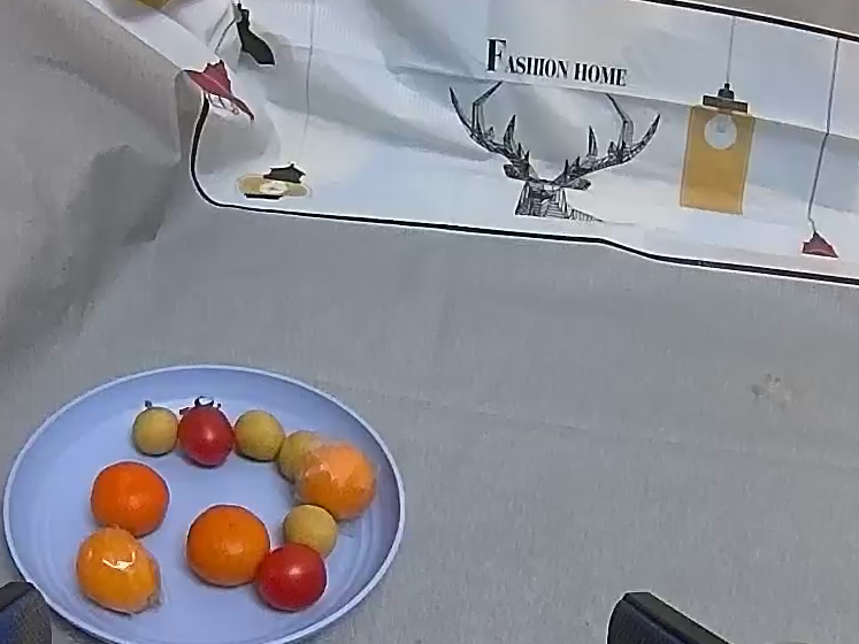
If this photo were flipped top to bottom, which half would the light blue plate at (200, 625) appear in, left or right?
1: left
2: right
1
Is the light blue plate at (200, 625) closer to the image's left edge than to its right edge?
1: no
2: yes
2
